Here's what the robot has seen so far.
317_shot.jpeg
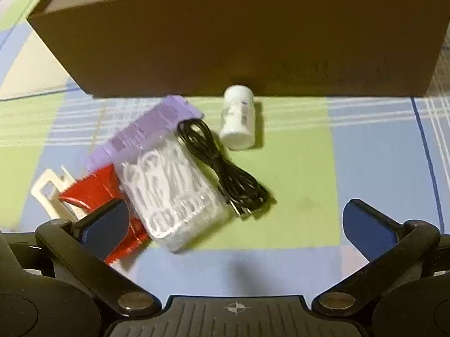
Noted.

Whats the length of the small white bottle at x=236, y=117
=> Looks like 5.4cm.
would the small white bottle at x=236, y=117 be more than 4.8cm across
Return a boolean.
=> false
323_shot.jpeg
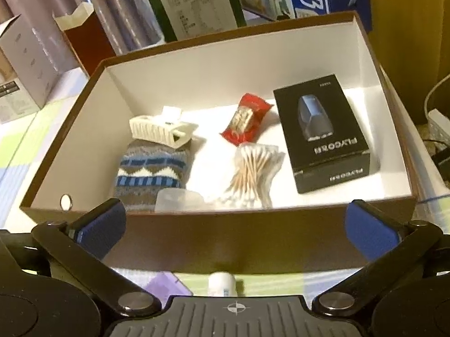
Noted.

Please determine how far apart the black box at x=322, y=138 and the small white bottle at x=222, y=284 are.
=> Somewhere around 17.1cm.
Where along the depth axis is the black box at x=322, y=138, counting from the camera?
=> The black box at x=322, y=138 sits about 33.6cm away.
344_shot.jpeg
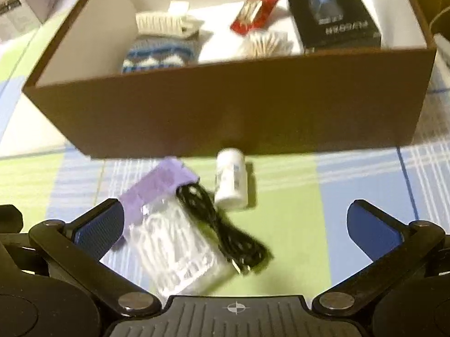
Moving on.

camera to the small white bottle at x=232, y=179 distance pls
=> Somewhere near 27.6cm.
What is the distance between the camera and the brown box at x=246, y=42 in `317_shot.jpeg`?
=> Approximately 24.5cm.
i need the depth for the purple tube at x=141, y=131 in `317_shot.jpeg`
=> I'd say 28.5cm.
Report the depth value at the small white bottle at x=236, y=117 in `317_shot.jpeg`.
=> Roughly 26.2cm.
